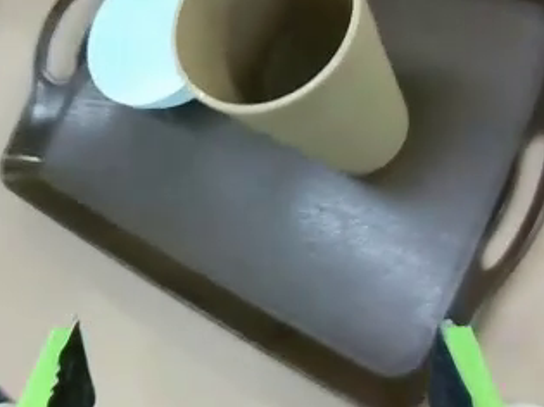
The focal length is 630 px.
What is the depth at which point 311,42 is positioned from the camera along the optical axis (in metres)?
0.349

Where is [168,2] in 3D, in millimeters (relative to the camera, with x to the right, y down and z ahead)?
(-72, -139, 414)

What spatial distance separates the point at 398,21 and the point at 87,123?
260mm

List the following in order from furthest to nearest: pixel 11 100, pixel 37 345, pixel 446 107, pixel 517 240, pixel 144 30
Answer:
pixel 11 100, pixel 37 345, pixel 144 30, pixel 446 107, pixel 517 240

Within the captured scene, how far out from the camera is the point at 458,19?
38.4 centimetres

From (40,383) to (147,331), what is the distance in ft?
1.102

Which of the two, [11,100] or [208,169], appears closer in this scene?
[208,169]

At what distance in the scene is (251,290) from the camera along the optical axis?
0.406m

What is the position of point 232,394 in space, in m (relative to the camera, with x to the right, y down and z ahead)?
(-0.026, 0.128, 0.403)

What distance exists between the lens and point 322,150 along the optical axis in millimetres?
313

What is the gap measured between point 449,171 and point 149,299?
0.227 metres

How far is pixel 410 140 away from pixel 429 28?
7.8cm

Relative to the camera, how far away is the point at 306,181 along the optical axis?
404mm

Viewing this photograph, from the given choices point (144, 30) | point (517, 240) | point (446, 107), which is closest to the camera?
point (517, 240)

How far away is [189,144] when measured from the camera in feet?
1.462

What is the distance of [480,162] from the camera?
36.3cm

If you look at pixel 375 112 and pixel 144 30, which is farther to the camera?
pixel 144 30

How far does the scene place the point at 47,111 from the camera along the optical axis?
0.506m

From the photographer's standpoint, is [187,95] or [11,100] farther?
[11,100]

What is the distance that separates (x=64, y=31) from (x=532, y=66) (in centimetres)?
39.7

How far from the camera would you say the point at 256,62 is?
1.109 feet

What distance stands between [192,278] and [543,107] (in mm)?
252

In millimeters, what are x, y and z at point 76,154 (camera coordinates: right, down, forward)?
(-159, -39, 491)
